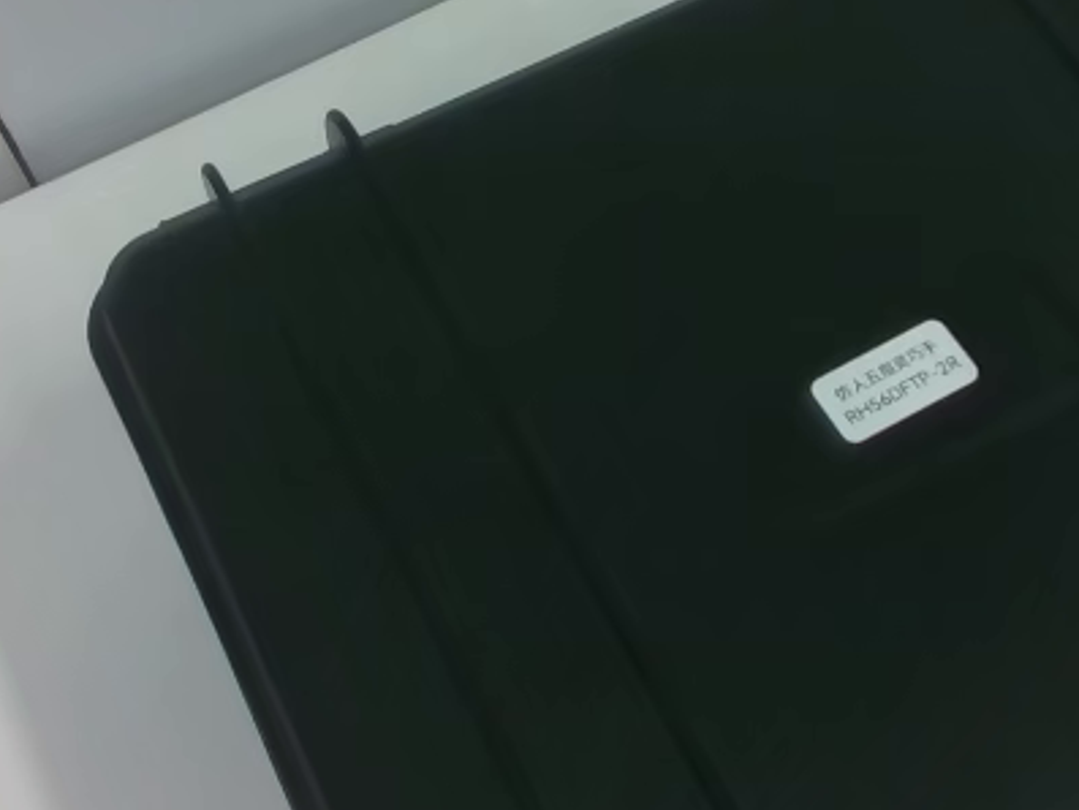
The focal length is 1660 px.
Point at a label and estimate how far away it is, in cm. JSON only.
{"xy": [892, 384], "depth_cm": 32.0}
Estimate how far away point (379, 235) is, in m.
0.345
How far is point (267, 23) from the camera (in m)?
0.485
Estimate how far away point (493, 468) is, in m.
0.321
